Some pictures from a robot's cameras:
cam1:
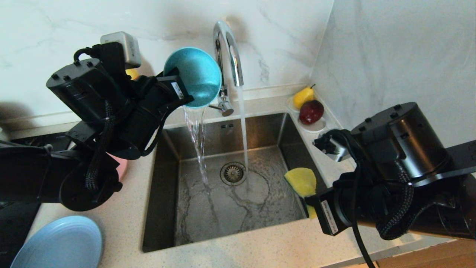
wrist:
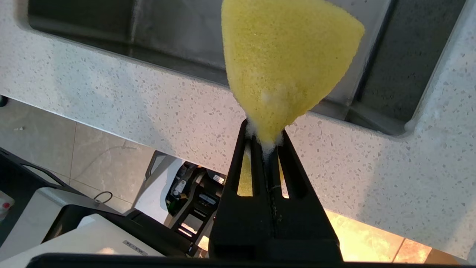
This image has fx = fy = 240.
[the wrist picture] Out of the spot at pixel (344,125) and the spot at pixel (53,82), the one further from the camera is the spot at pixel (53,82).
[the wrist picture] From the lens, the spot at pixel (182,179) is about 106.8cm away.
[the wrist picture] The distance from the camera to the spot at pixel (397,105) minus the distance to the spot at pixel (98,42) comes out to -13.5cm.
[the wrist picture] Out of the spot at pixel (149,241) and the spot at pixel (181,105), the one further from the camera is the spot at pixel (149,241).
